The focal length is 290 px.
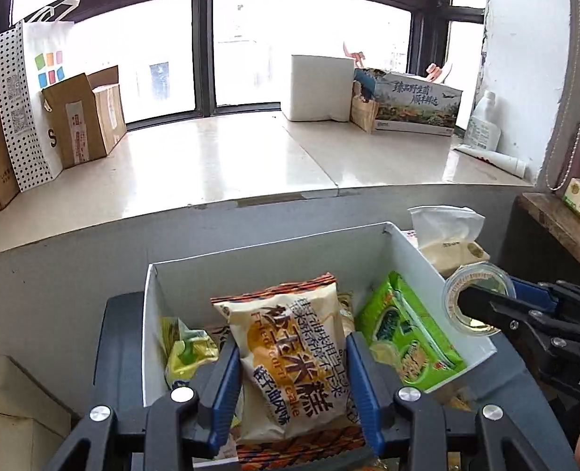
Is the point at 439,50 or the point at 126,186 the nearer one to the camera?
the point at 126,186

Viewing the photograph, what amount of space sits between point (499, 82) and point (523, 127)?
0.146 meters

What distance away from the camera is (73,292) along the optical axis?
1.195ft

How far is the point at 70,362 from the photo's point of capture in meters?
0.447

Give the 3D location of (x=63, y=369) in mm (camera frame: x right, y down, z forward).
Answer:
(-526, 287, 453)

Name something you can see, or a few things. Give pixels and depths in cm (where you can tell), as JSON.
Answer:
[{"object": "wooden shelf", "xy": [569, 231]}, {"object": "yellow packet", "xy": [187, 353], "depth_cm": 22.5}, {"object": "white box", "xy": [264, 263], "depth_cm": 31.9}, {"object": "cup", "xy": [483, 277], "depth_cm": 13.6}]

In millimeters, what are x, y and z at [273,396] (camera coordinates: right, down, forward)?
(-6, 58, 93)

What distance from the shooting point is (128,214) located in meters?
0.343

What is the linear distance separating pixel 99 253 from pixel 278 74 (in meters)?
0.734

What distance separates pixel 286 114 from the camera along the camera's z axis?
0.725m

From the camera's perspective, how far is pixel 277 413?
91mm

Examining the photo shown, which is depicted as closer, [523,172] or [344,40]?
[523,172]

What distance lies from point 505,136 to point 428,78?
0.916 ft

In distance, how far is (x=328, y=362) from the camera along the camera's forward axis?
0.103 metres

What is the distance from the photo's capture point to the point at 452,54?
0.723 metres

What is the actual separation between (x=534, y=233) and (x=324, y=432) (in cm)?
89.4

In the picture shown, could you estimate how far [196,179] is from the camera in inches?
16.63

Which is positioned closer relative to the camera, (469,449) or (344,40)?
(469,449)
